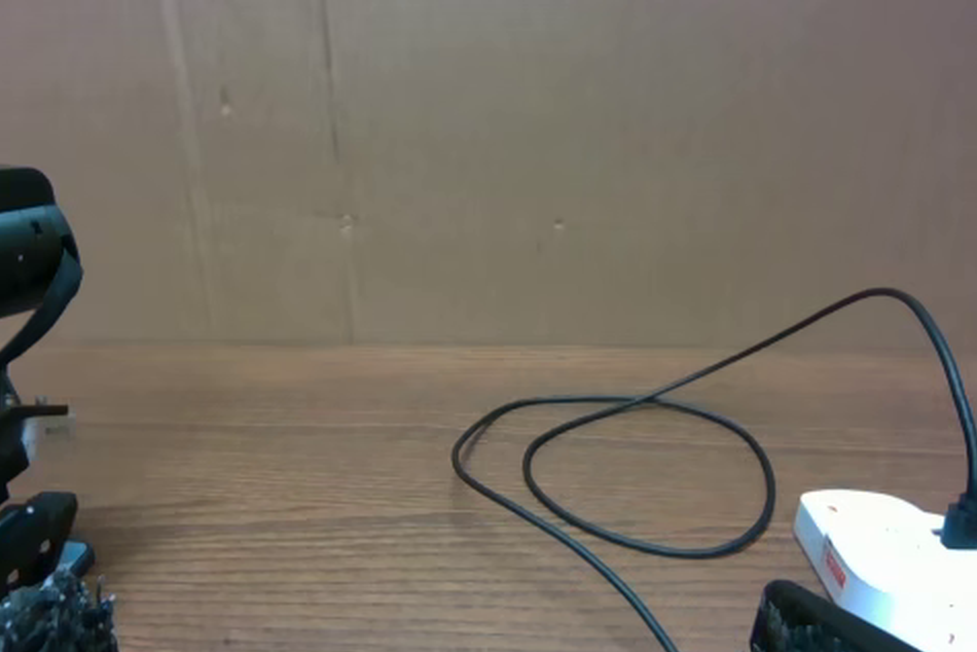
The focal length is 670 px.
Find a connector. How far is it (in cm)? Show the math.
Location: (965, 515)
Opposite edges: (960, 548), (970, 498)
Apparent size = √((970 − 960)² + (548 − 498)²) = 51 px
Real size ≈ 2.3 cm
Distance = focal length × real size ÷ apparent size = 670 × 2.3 ÷ 51 = 30.2 cm
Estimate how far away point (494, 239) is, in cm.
58.8
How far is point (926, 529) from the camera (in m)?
0.32
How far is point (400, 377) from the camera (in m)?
0.57
